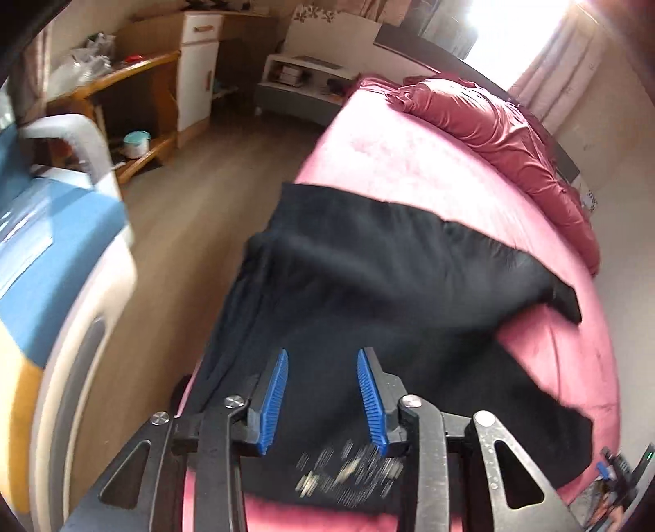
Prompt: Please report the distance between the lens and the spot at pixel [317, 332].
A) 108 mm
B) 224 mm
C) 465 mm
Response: B

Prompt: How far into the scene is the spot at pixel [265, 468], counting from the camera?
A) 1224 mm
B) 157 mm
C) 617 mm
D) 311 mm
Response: B

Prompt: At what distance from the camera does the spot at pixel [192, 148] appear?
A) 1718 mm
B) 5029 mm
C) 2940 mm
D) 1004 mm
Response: D

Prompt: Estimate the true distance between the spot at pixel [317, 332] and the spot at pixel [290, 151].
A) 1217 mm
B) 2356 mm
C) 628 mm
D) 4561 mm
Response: A

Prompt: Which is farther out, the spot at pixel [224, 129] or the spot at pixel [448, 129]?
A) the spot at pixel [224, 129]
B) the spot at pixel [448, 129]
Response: A

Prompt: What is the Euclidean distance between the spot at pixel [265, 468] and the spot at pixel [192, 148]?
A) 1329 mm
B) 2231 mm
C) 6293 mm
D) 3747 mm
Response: A

